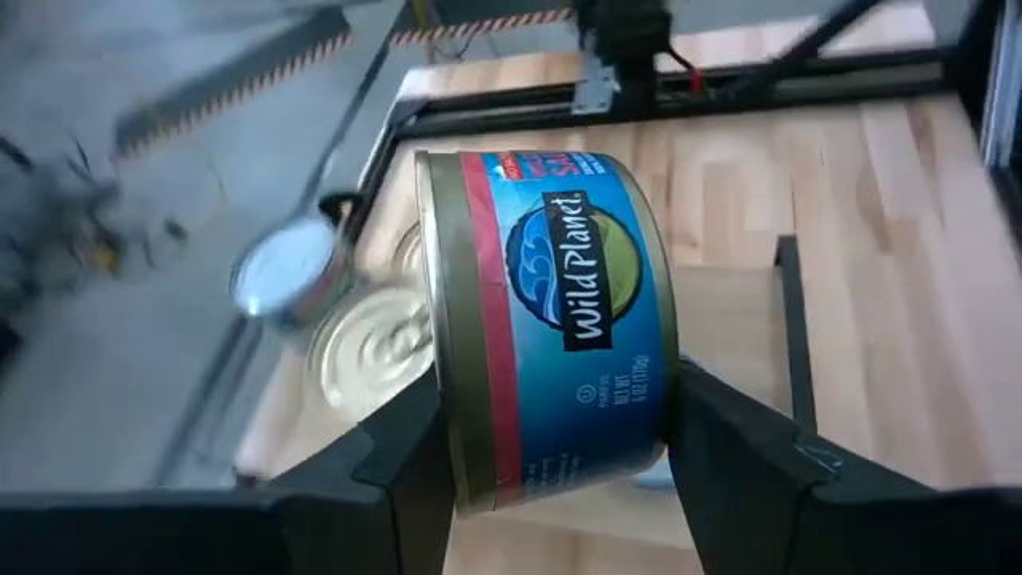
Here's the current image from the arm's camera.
The blue-and-red labelled tin @ (551, 301) is roughly 42 millimetres across.
In real life, the blue-and-red labelled tin @ (551, 301) is about 64 millimetres long.
